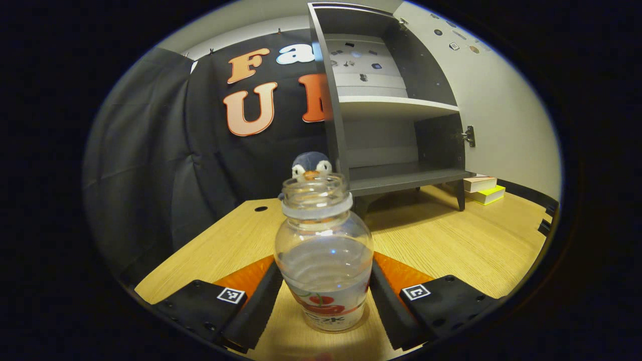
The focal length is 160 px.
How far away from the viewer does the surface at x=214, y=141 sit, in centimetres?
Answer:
74.5 cm
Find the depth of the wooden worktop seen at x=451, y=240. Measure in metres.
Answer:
0.256 m
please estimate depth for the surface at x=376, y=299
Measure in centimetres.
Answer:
8.2 cm
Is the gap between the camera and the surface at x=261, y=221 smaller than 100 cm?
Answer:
yes
